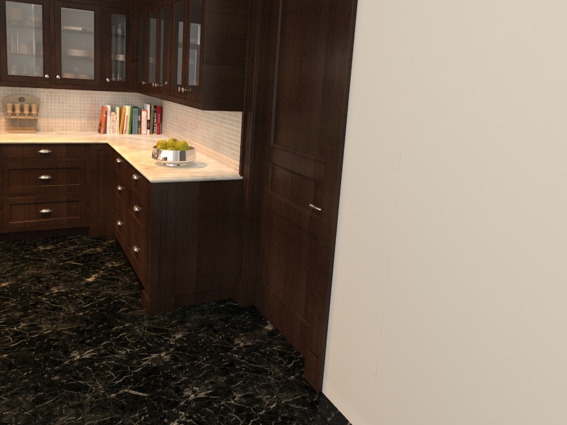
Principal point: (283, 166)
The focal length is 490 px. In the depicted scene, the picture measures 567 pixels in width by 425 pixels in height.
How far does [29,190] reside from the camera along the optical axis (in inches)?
168

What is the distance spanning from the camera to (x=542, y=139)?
1423 mm

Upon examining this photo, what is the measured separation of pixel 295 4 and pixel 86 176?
8.83 feet

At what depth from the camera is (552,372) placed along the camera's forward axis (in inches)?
55.6

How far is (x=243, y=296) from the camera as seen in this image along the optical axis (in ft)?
11.1

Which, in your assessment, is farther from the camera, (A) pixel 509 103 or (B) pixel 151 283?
(B) pixel 151 283

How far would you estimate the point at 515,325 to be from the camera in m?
1.52

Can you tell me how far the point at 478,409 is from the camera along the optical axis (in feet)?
5.41

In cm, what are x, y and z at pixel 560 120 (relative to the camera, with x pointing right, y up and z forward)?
(78, 13, 137)

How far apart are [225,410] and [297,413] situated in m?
0.34

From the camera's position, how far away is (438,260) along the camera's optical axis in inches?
70.4

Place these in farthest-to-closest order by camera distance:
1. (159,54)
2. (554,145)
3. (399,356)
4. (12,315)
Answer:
1. (159,54)
2. (12,315)
3. (399,356)
4. (554,145)

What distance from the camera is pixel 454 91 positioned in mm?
1703

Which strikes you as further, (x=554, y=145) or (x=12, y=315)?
(x=12, y=315)

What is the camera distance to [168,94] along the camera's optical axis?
12.5 ft

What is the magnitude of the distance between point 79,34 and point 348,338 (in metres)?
3.71

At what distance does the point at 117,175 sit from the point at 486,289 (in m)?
3.35

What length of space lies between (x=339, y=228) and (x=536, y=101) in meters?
1.14

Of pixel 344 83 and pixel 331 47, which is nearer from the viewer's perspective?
pixel 344 83

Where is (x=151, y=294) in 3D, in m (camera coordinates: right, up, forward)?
(-0.86, -0.84, 3.19)

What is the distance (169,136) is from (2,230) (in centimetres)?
169

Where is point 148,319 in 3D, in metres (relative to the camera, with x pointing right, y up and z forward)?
(-0.86, -0.98, 3.13)

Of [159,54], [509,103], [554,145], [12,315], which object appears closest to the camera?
[554,145]
